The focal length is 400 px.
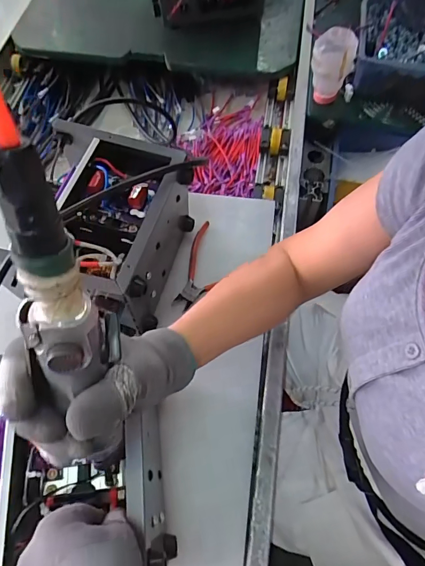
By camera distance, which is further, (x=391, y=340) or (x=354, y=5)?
(x=354, y=5)

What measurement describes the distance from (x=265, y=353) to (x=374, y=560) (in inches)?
11.77

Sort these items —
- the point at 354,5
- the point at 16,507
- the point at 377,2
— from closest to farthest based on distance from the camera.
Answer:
the point at 16,507
the point at 377,2
the point at 354,5

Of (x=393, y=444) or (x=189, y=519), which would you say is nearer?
(x=393, y=444)

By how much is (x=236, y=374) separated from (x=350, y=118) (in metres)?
0.521

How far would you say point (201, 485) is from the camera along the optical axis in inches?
18.82

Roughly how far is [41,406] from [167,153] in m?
0.348

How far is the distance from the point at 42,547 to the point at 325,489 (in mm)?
385

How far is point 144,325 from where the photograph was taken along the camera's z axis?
524mm

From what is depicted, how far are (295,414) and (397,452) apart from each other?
38.1 centimetres

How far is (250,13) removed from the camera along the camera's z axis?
0.830 meters

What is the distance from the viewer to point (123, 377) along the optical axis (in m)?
0.244

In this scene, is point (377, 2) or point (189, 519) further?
point (377, 2)

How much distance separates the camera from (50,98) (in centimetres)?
81.9

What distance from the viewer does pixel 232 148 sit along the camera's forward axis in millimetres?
775

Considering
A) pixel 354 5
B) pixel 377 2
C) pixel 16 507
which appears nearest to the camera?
pixel 16 507

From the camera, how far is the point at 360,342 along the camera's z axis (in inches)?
13.01

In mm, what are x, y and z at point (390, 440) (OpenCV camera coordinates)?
(127, 112, 287)

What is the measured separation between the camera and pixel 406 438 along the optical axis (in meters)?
0.274

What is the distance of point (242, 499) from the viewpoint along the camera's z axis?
48.4cm

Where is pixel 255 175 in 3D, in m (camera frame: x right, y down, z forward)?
(0.080, -0.200, 0.745)

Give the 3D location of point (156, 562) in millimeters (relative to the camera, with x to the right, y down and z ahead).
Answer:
(-45, 227, 326)

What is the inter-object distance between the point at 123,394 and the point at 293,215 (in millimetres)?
464
